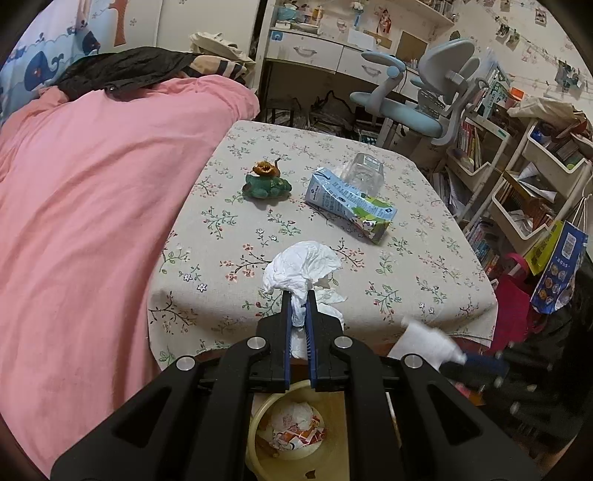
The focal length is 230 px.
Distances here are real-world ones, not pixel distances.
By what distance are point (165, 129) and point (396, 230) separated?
0.416m

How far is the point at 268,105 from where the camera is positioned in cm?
152.8

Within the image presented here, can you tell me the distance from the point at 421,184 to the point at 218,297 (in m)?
0.515

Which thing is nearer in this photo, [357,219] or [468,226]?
[357,219]

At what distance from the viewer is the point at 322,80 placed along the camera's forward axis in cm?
145.7

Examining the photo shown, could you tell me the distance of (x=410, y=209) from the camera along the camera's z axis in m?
0.391

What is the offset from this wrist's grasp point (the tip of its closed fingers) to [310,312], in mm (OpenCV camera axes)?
(7, -3, -35)

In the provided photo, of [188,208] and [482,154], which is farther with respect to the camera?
[482,154]

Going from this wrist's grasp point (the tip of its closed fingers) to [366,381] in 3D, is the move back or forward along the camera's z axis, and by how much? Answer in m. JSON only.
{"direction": "back", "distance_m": 0.073}

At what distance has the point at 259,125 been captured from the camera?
1.674 ft

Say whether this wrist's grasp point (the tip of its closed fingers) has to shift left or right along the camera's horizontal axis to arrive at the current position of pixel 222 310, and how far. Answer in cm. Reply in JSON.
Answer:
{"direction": "left", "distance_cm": 6.6}

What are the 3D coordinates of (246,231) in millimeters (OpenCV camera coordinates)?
(-57, -11, 263)

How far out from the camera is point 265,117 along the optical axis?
1427mm

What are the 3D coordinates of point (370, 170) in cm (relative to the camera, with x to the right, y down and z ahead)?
(11.0, -10.3, 31.3)

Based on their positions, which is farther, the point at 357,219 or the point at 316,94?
the point at 316,94

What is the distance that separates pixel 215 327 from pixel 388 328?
0.188m

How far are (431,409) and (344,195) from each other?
0.284 m

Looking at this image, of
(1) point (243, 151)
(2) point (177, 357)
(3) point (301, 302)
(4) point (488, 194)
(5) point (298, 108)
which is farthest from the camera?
(5) point (298, 108)

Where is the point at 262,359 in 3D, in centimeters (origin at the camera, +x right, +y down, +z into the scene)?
(-1.1, 4.3, 7.3)

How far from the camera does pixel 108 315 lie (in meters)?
0.136

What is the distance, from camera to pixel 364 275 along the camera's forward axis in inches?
9.99

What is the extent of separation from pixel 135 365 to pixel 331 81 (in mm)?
1937

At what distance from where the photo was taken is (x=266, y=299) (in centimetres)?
20.6

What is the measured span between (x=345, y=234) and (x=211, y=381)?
0.862 ft

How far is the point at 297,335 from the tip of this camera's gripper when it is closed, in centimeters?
2.6

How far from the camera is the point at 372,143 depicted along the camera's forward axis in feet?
4.932

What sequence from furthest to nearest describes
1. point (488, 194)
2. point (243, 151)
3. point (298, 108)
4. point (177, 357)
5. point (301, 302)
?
1. point (298, 108)
2. point (488, 194)
3. point (243, 151)
4. point (177, 357)
5. point (301, 302)
